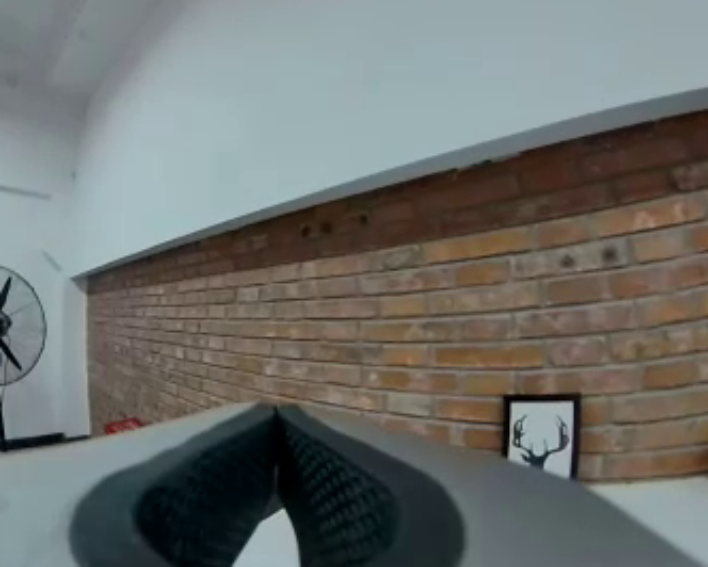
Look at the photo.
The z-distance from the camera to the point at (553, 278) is 25.0 in.
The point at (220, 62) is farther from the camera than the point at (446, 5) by 15.9 in.
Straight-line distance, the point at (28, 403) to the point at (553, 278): 127.3 in.
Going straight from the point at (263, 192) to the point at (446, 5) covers 26.0 in.
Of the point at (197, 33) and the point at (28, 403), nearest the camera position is the point at (197, 33).
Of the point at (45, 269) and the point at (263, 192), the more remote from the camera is the point at (45, 269).
